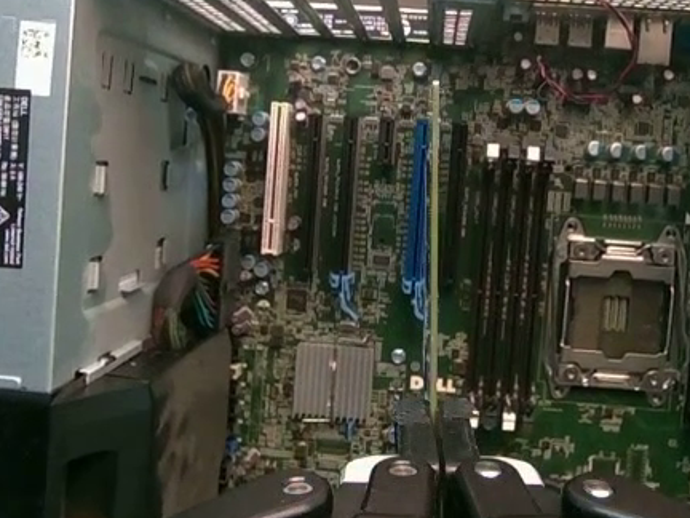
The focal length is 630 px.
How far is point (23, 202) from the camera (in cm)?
22.3
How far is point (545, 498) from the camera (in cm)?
8.9
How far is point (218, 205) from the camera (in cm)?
36.5
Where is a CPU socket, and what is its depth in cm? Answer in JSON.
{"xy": [612, 307], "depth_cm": 35.5}
